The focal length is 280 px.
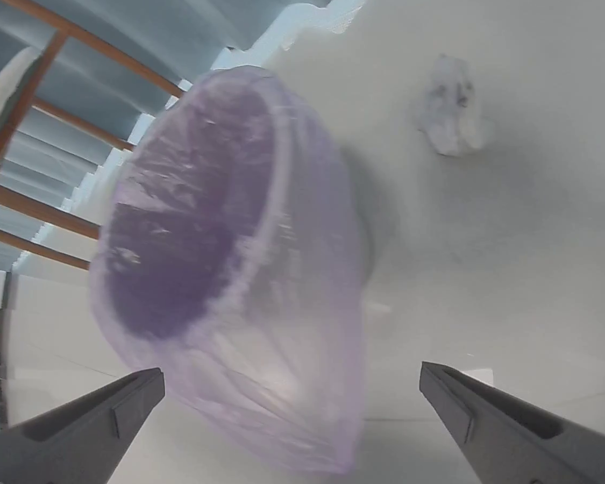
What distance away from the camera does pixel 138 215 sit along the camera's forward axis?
26.7 centimetres

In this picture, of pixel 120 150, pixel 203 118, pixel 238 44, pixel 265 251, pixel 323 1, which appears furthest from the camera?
pixel 120 150

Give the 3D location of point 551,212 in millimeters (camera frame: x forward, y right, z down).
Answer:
(259, 290, -34)

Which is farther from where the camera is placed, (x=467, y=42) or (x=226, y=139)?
(x=467, y=42)

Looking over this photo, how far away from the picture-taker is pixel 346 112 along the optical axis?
1.444 feet

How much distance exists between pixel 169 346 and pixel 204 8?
0.661m

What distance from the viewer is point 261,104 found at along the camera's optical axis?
0.180m

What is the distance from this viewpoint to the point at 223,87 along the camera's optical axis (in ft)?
0.681

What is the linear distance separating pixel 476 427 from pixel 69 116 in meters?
1.047

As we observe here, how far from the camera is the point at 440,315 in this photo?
30.0 centimetres

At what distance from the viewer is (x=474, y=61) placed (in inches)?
13.49

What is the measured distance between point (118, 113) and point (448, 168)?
0.954 meters

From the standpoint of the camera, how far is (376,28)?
1.494 ft

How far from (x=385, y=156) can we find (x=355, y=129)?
76mm

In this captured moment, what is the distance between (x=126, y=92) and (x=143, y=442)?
0.923 metres

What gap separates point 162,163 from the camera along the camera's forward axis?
26.5cm

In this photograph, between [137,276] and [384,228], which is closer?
[137,276]

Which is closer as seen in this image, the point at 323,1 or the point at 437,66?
the point at 437,66

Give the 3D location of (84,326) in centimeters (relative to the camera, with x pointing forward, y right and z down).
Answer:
(77.9, -74.7, 29.1)

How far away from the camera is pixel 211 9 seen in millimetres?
474

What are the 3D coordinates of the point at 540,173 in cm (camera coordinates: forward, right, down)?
(27.3, 29.0, -8.2)

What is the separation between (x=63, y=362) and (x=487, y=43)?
5.156 feet

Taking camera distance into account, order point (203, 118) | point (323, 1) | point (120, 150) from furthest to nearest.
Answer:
1. point (120, 150)
2. point (323, 1)
3. point (203, 118)
